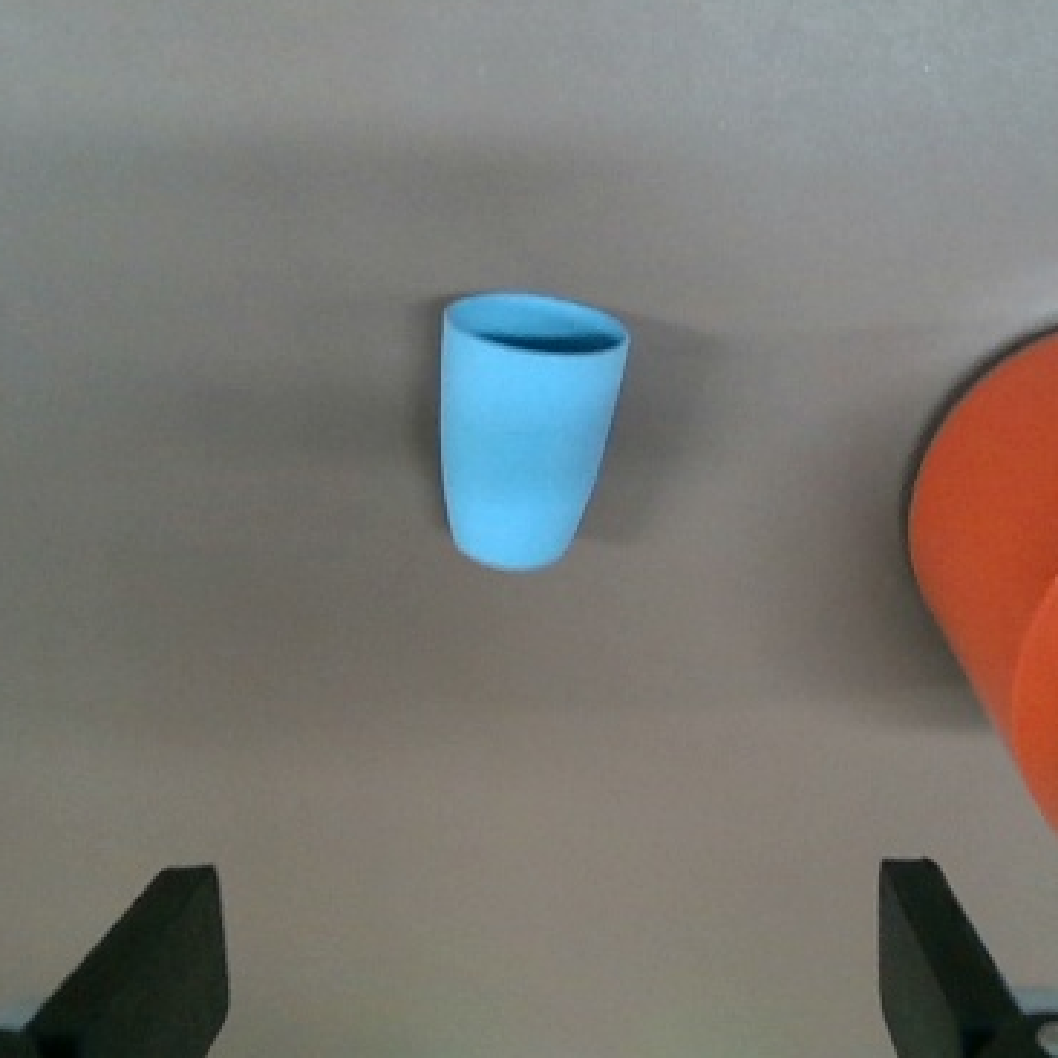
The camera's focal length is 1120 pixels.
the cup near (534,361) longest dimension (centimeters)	12.2
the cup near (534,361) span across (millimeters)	67
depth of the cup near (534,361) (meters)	0.431
